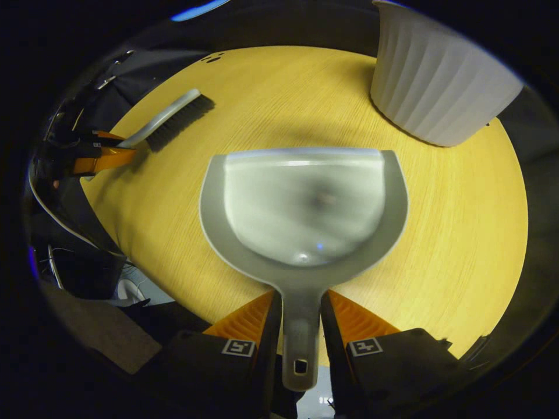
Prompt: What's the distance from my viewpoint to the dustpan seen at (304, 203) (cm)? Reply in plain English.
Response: The depth of the dustpan seen at (304, 203) is 17.7 centimetres.

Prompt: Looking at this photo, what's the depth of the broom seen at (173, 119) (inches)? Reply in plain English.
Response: Relative to the camera, the broom seen at (173, 119) sits at a depth of 9.6 inches.

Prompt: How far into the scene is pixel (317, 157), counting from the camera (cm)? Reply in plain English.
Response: In camera coordinates, pixel (317, 157) has a depth of 17.4 centimetres.

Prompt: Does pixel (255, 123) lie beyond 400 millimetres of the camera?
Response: Nope.

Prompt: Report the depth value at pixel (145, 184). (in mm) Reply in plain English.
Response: The depth of pixel (145, 184) is 250 millimetres.

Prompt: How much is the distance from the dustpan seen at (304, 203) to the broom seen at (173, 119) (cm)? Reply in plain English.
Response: The 3D distance between the dustpan seen at (304, 203) and the broom seen at (173, 119) comes to 27.6 centimetres.

